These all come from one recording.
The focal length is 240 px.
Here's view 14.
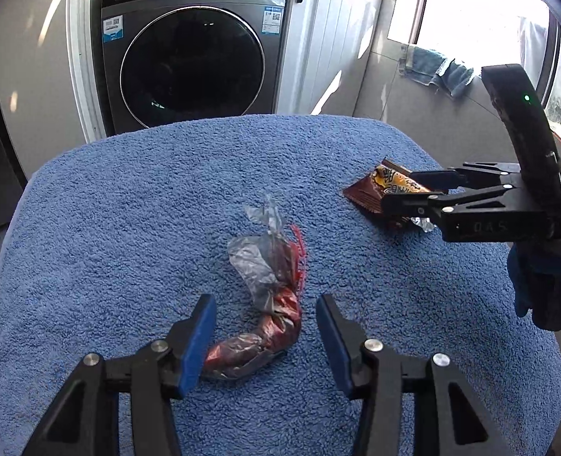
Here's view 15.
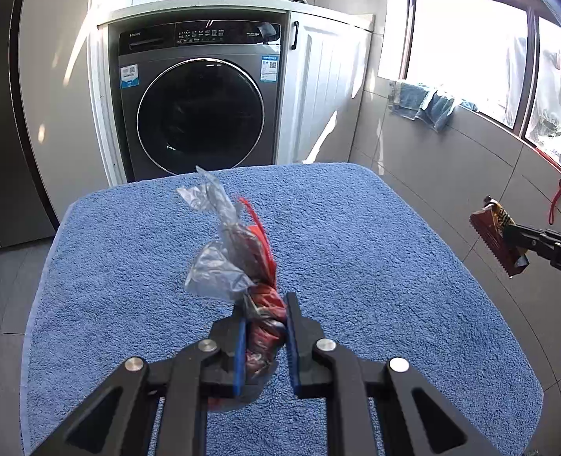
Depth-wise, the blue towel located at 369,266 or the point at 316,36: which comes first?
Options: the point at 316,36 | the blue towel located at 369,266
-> the blue towel located at 369,266
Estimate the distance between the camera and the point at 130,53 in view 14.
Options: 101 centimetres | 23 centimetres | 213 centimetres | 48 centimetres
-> 48 centimetres
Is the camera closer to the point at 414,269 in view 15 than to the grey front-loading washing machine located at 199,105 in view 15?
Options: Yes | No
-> Yes
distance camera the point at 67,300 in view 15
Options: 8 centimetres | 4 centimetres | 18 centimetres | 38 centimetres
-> 18 centimetres
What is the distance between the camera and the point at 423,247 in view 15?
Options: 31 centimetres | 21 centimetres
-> 31 centimetres
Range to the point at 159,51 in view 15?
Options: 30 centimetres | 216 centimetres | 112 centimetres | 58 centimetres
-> 58 centimetres
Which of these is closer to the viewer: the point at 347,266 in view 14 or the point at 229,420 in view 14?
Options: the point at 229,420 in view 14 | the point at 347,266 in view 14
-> the point at 229,420 in view 14
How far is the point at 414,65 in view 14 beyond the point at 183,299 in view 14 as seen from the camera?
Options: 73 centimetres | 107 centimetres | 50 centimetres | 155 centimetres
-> 50 centimetres
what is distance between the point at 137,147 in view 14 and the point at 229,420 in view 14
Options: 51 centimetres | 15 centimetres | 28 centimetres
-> 28 centimetres
